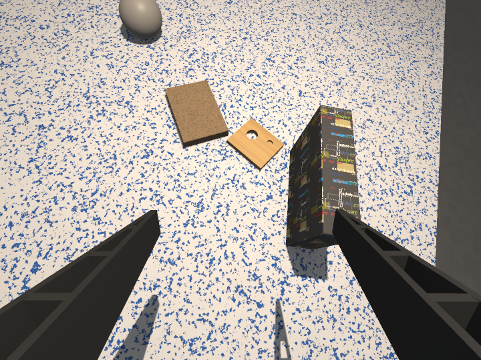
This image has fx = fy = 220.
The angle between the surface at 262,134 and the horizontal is 0°.
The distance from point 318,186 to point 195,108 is 22.2 cm.
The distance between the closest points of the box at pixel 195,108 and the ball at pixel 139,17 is 11.1 cm.
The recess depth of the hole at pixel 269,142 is 0.4 cm.
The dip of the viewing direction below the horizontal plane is 67°.
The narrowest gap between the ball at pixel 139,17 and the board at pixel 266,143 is 22.3 cm.
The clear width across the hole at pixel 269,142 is 0.9 cm.
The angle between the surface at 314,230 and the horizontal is 90°.
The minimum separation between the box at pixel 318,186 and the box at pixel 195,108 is 9.9 cm.
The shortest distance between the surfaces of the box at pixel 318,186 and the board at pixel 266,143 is 1.3 cm.
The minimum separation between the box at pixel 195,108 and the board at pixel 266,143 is 0.6 cm.
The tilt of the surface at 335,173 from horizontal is 0°.
